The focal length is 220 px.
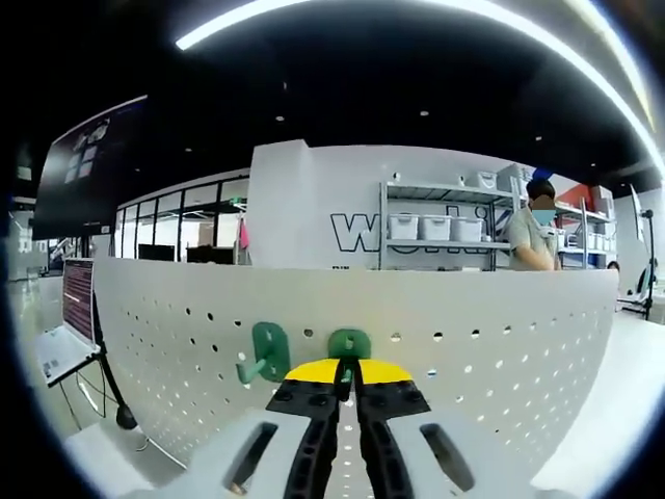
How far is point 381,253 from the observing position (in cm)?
199.8

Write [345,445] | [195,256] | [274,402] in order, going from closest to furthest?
1. [274,402]
2. [345,445]
3. [195,256]

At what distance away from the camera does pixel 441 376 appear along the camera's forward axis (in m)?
0.114

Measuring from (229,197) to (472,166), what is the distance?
385.0cm

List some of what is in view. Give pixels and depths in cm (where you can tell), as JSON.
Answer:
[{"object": "shelf rack", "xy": [442, 245], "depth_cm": 197.0}, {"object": "person", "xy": [530, 234]}, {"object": "mounted hook", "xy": [265, 351], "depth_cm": 12.5}, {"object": "pegboard", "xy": [499, 333], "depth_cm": 10.9}, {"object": "gripped hook", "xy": [349, 344], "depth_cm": 11.9}]

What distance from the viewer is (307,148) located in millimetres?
2623

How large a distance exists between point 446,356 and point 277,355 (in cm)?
10.4

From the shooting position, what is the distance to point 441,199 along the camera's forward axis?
7.850 feet

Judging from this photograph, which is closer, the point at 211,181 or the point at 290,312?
the point at 290,312

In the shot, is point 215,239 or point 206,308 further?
point 215,239

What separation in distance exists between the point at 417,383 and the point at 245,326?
0.115 m

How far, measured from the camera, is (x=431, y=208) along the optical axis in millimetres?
2504

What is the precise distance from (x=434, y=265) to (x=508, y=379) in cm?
249.7

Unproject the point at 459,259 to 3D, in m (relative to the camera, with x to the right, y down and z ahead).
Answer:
(1.380, 0.042, 2.396)

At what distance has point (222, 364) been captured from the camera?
0.431 feet

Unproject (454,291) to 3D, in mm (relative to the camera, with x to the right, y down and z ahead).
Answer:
(62, 20, 112)

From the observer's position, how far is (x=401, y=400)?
0.223 feet

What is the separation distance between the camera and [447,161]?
2.471 metres
